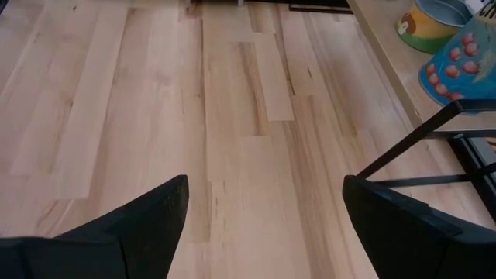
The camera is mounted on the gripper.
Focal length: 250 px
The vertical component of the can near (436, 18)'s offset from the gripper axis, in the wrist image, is 8.4 centimetres up.
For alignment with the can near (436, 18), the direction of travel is right.
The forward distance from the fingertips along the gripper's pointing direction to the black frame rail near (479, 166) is 23.3 centimetres.
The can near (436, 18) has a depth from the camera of 24.8 centimetres.
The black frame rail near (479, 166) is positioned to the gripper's right.
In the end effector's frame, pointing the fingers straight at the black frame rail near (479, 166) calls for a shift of 33.1 centimetres right and 10.6 centimetres down.
